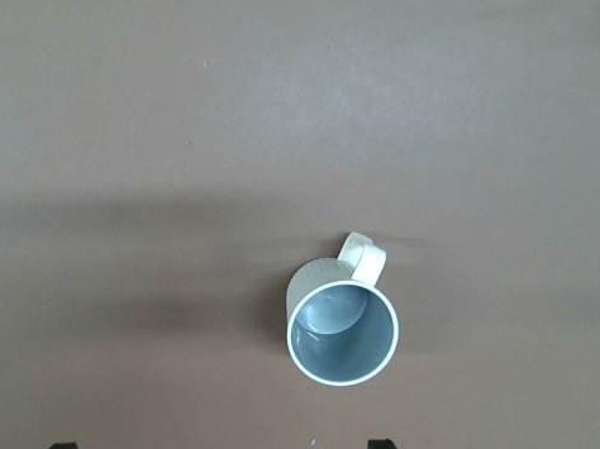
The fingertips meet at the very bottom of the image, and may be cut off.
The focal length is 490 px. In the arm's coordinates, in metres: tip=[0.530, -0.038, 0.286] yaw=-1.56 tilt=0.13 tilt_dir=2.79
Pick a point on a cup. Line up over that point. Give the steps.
Cup: pixel (342, 326)
Where the gripper would land: (256, 262)
Error right in the image ≈ 0.079 m
Error up in the image ≈ -0.061 m
Image right, in the arm's axes = (cos(yaw), sin(yaw)) = (cos(-1.56), sin(-1.56)) = (0.011, -1.000)
Image up, in the arm's axes = (-sin(yaw), cos(yaw)) = (1.000, 0.011)
Move = error right · image right + error up · image up = 0.079 · (0.011, -1.000) + (-0.061) · (1.000, 0.011) = (-0.060, -0.080) m
New position = tip + move = (0.530, -0.038) + (-0.060, -0.080) = (0.470, -0.118) m
Distance to move = √((-0.060)² + (-0.080)²) = 0.100 m
Lined up before the move (within 0.02 m)? 0.100 ≥ 0.02, so no
